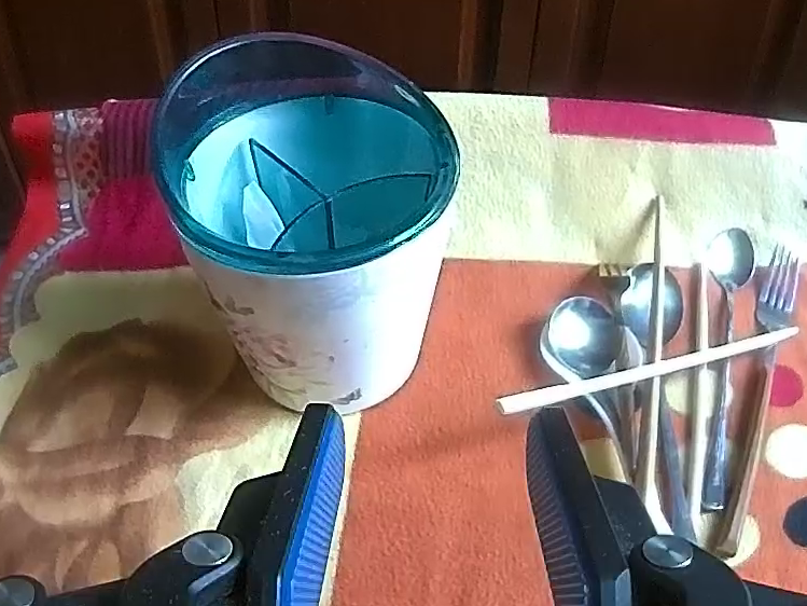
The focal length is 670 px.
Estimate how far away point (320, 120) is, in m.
0.301
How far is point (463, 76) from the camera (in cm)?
82.8
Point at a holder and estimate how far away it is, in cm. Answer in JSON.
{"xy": [323, 255], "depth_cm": 22.5}
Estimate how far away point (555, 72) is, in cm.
81.7
